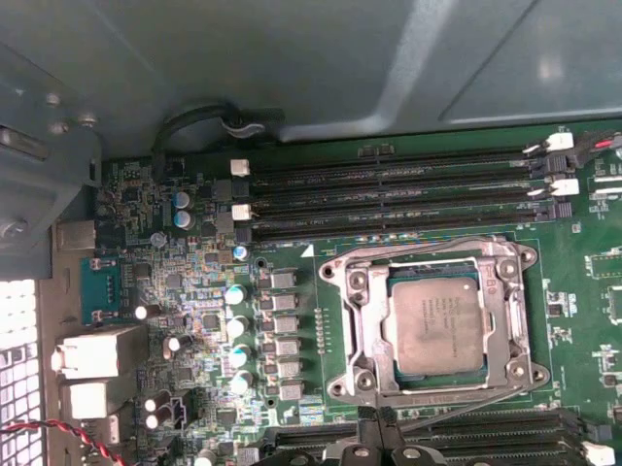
Looking at the surface at (271, 320) and the surface at (159, 79), the camera sits closer to the surface at (159, 79).
Seen from the camera, of the surface at (56, 408) and the surface at (1, 114) the further one is the surface at (56, 408).
In camera coordinates, the surface at (451, 116) has a depth of 17.1 cm.
The Euclidean distance from the surface at (159, 79) to the surface at (56, 408) measures 13.7 cm.
Ranking the surface at (428, 88) and the surface at (568, 365) by depth, the farther comes out as the surface at (568, 365).
